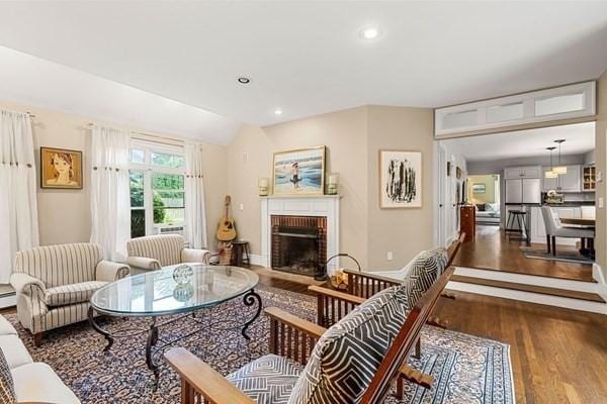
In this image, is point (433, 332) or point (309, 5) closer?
point (309, 5)

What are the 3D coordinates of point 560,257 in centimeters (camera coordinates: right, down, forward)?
(464, 99, 514)

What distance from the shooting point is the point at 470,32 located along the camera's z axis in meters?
2.44

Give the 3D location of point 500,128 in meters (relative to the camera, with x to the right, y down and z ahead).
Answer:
(2.71, -1.01, 3.93)

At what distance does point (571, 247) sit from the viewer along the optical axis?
20.5 feet

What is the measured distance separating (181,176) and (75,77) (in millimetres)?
2179

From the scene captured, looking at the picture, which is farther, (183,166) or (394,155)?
(183,166)

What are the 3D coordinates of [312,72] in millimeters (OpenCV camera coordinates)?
(96, -1458, 3195)

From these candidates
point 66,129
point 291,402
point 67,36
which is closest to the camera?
point 291,402

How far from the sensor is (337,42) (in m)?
2.59

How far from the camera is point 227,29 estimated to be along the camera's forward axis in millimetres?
2398

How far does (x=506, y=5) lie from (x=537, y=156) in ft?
28.6

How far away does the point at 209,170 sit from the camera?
584cm

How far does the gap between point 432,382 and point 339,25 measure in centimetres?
275

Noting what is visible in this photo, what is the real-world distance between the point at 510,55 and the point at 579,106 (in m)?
2.54

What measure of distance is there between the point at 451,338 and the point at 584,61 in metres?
3.14

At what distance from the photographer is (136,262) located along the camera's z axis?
3.48 m

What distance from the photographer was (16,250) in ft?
11.2

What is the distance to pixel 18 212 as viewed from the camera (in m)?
3.41

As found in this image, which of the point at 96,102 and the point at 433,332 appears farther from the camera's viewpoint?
the point at 96,102

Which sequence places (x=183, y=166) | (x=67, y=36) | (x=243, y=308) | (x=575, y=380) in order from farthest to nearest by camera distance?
(x=183, y=166)
(x=243, y=308)
(x=67, y=36)
(x=575, y=380)

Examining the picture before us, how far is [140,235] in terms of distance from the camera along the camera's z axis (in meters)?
4.78

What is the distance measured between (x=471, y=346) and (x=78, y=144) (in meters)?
5.26
